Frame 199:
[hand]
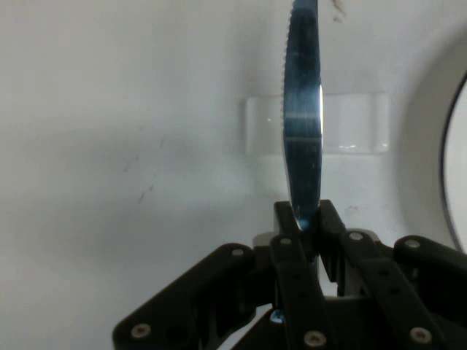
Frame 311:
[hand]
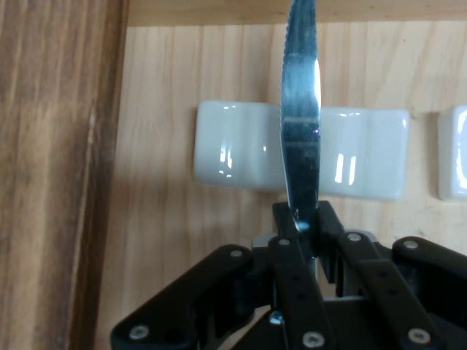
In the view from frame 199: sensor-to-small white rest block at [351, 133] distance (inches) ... 8.9
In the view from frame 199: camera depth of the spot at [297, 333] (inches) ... 3.7
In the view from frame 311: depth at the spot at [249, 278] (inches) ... 5.4
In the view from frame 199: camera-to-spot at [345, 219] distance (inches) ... 9.5
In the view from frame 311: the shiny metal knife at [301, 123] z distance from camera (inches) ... 6.8
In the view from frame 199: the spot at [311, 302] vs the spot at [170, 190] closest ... spot at [311, 302]
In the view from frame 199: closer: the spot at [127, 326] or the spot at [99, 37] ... spot at [127, 326]
